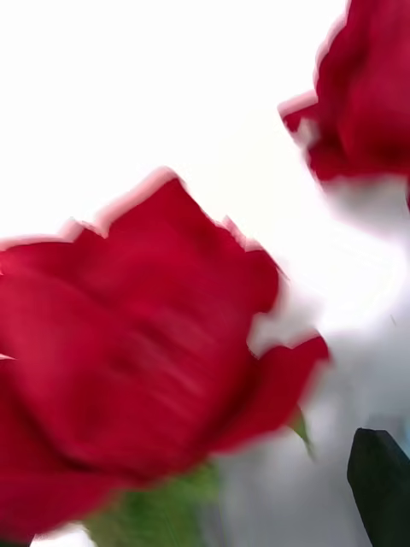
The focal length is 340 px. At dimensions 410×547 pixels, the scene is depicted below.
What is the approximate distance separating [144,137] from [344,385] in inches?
4.93

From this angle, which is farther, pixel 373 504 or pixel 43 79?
pixel 43 79

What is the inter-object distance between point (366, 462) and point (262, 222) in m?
0.086

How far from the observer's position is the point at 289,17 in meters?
0.148

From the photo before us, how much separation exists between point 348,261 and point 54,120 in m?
0.136

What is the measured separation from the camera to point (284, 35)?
14.6 centimetres

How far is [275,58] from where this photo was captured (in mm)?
145

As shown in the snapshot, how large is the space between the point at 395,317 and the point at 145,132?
0.404ft

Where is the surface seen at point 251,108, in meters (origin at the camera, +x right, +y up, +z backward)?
(0.020, 0.070, -0.141)

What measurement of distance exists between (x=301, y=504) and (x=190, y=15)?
0.668 feet

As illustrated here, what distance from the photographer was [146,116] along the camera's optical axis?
142 millimetres

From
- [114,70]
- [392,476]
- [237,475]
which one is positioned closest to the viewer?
[392,476]

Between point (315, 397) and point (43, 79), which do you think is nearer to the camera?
point (315, 397)

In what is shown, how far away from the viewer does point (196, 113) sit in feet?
0.464

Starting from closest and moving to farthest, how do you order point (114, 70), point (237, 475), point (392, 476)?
point (392, 476) < point (237, 475) < point (114, 70)

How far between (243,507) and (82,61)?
19.1 centimetres

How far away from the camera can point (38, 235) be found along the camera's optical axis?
134mm

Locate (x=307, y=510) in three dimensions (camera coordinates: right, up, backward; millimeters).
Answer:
(36, -81, -113)

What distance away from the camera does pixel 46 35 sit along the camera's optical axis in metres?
0.151

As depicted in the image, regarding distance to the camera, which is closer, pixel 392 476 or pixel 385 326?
pixel 392 476

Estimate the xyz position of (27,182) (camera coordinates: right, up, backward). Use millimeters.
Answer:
(-73, 38, -139)

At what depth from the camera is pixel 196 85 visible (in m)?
0.144

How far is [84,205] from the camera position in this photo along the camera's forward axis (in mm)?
136
